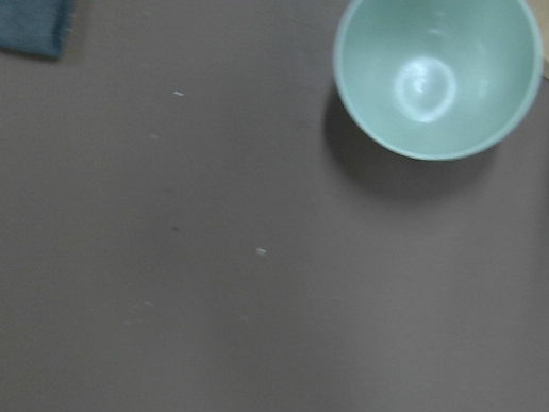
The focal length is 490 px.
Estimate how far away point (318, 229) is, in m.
0.377
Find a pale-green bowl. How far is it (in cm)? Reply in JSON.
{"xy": [438, 77], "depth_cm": 36.7}
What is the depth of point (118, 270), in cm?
37.8
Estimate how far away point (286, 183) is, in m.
0.376
